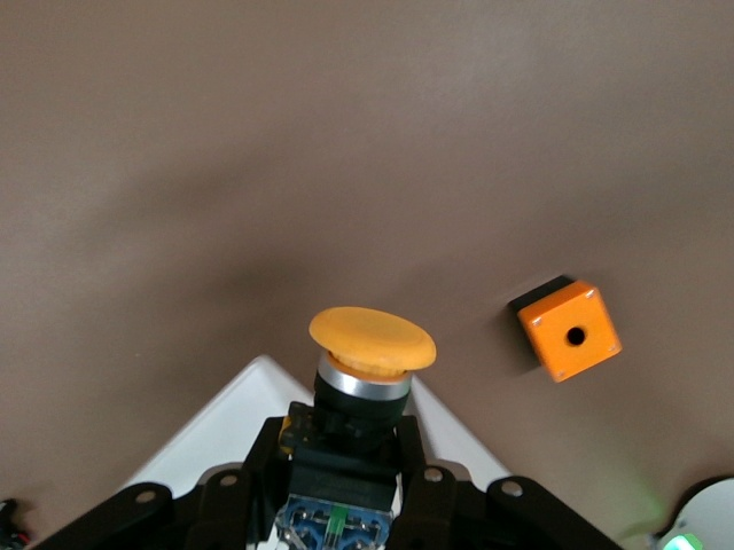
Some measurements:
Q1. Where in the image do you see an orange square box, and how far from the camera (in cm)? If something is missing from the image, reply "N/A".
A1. column 568, row 331, 44.6 cm

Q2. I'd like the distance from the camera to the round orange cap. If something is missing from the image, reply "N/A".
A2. Roughly 13.1 cm

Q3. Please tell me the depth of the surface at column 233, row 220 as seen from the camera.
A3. Roughly 45.9 cm

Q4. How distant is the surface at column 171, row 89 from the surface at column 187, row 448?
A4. Roughly 33.5 cm

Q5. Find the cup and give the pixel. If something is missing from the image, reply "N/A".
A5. N/A

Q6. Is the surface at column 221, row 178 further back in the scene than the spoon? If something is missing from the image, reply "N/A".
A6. N/A

